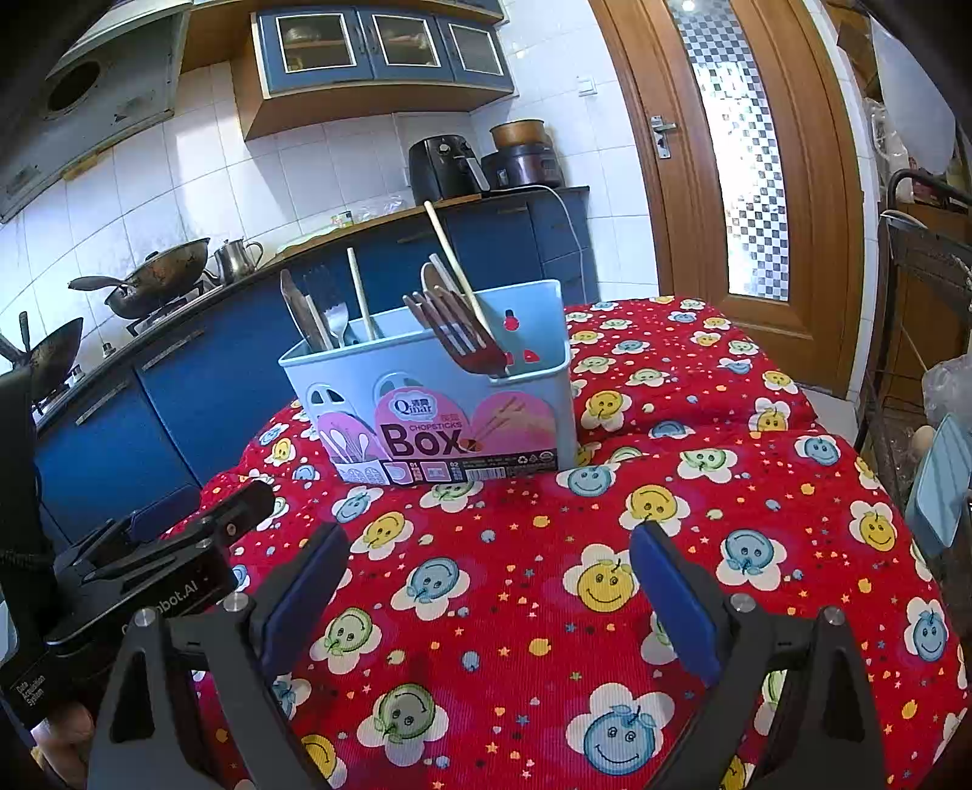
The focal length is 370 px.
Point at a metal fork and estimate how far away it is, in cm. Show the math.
Location: (457, 327)
Edge pixels: (443, 346), (476, 318)
Apparent size = √((476 − 443)² + (346 − 318)²) = 43 px
Physical size ≈ 2.1 cm
Depth = focal length × physical size / apparent size = 370 × 2.1 / 43 = 18.1 cm
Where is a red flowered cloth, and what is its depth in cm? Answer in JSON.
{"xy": [491, 643], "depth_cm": 14.4}
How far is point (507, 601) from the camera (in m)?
0.161
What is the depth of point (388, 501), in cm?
24.5
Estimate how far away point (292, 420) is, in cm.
39.9
